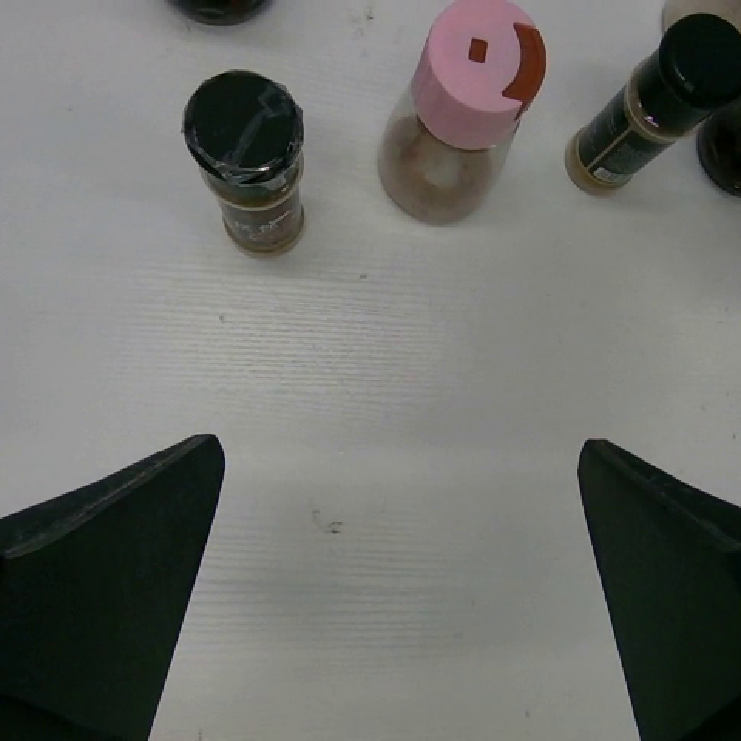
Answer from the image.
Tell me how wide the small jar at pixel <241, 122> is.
4 centimetres
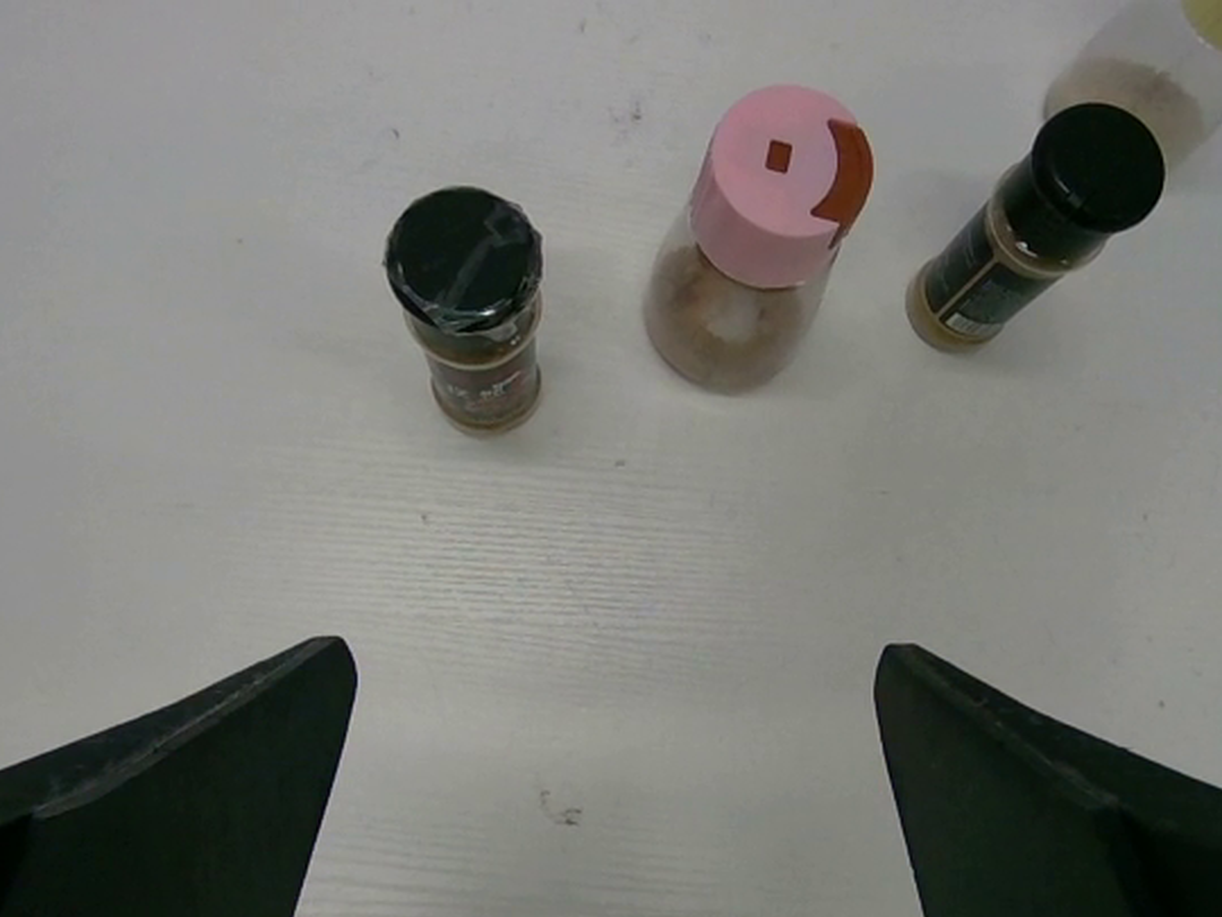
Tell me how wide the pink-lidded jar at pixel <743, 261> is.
4 centimetres
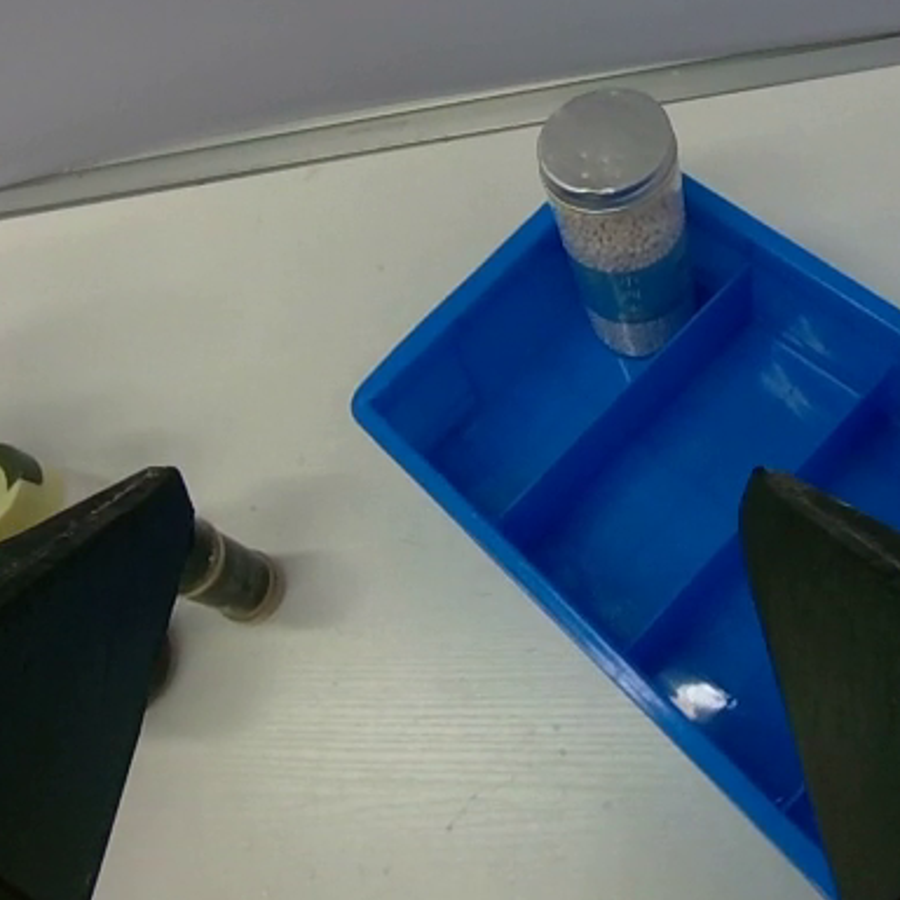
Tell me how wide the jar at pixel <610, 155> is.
5 centimetres
